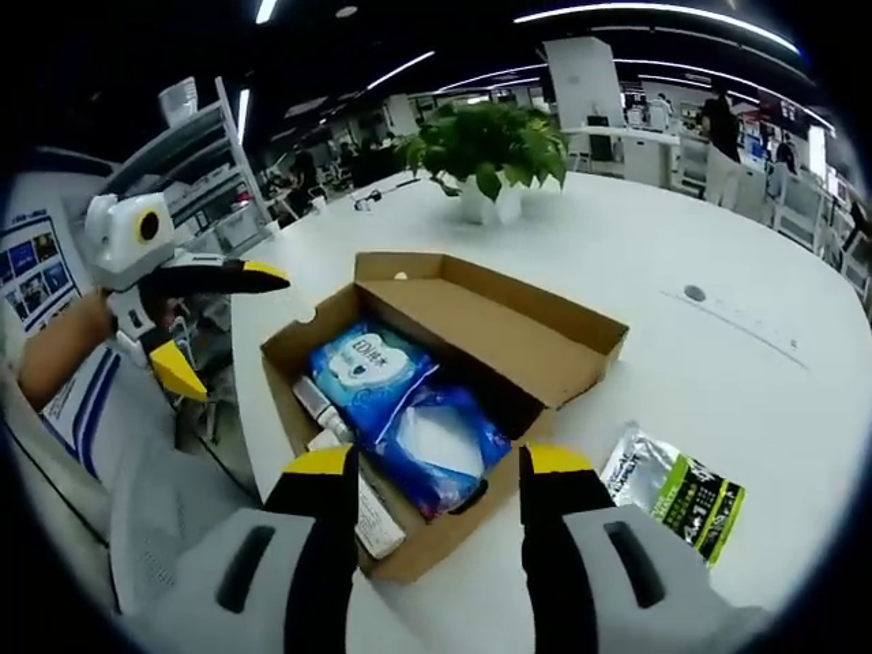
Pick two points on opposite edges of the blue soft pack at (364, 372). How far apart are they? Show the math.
Physical size ≈ 10.0 cm
Edge pixels: (334, 403), (400, 337)
Size in the image = sqrt((400 - 334)^2 + (403 - 337)^2) = 93 px
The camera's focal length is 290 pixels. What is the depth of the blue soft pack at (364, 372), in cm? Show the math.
Distance from the camera = focal length * physical size / size in the image = 290 * 10.0 / 93 = 31.2 cm
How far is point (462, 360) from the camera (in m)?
0.23
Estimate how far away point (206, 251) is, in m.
1.61
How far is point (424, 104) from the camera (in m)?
5.06
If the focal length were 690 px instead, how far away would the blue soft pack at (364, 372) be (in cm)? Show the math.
Distance from the camera = focal length * physical size / size in the image = 690 * 10.0 / 93 = 74.2 cm
